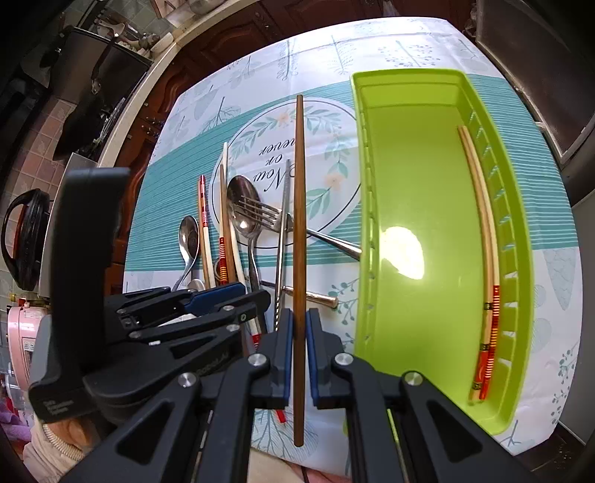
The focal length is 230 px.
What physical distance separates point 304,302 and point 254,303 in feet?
0.173

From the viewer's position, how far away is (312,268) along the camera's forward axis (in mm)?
193

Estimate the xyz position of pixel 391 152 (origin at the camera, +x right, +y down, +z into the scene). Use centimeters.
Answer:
(8.4, -9.4, 17.8)

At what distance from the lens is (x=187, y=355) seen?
84mm

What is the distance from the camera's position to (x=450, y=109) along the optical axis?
0.158 meters

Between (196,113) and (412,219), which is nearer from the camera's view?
(412,219)

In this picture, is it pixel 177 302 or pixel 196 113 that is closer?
pixel 177 302

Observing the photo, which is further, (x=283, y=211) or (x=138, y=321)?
(x=283, y=211)

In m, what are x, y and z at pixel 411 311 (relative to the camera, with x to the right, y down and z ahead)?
(0.083, 0.041, 0.150)

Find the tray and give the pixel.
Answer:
(419, 178)

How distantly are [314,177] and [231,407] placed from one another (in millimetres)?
200

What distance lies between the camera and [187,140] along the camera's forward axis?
13.11 inches

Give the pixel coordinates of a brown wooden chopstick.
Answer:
(299, 223)

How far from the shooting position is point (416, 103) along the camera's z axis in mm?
173

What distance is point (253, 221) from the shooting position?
0.707 ft

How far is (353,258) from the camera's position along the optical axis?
0.181 meters

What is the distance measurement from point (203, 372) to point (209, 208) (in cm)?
22.0

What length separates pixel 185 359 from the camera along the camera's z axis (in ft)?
0.266

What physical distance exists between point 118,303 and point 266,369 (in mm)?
124
